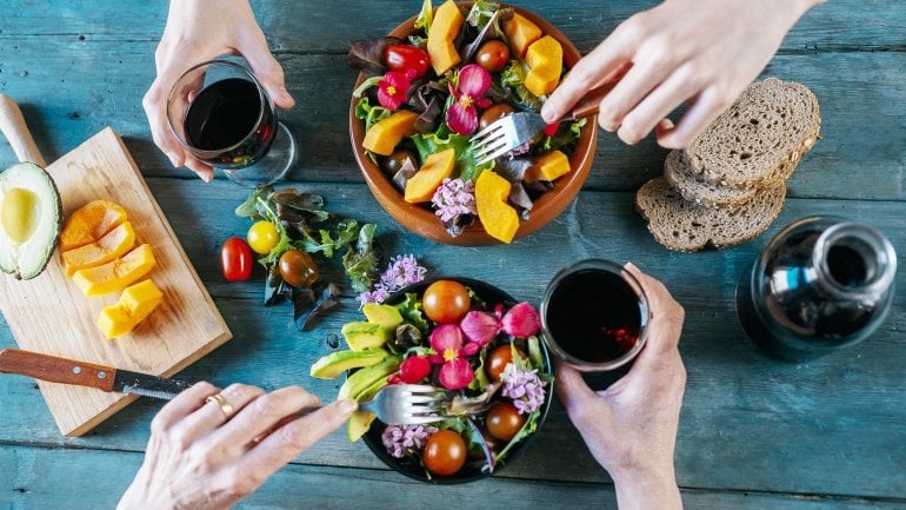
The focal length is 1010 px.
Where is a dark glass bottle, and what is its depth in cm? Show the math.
Pixel: (817, 287)
Edge pixels: (745, 331), (891, 245)
Size in the image = sqrt((891 - 745)^2 + (331 - 245)^2) = 169 px
Physical size: about 12.5 cm
Distance from the camera = focal length * physical size / size in the image = 1010 * 12.5 / 169 = 74.7 cm
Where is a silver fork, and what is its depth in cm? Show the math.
Pixel: (528, 126)
Edge pixels: (477, 147), (615, 84)
Size in the image = sqrt((615 - 477)^2 + (147 - 84)^2) = 152 px
Physical size: about 11.6 cm
Distance from the camera = focal length * physical size / size in the image = 1010 * 11.6 / 152 = 77.1 cm
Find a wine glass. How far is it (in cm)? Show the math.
Pixel: (230, 123)
Edge pixels: (182, 74), (282, 176)
Size in the image = sqrt((282 - 182)^2 + (176 - 74)^2) = 143 px
Physical size: about 11.7 cm
Distance from the camera = focal length * physical size / size in the image = 1010 * 11.7 / 143 = 82.6 cm
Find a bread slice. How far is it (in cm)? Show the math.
Pixel: (704, 219)
Edge pixels: (639, 211), (775, 218)
Size in the image = sqrt((775 - 639)^2 + (218 - 211)^2) = 136 px
Physical size: about 11.5 cm
Distance from the camera = focal length * physical size / size in the image = 1010 * 11.5 / 136 = 85.4 cm
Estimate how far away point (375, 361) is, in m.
0.794
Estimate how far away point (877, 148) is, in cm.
88.0
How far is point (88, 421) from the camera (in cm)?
87.6
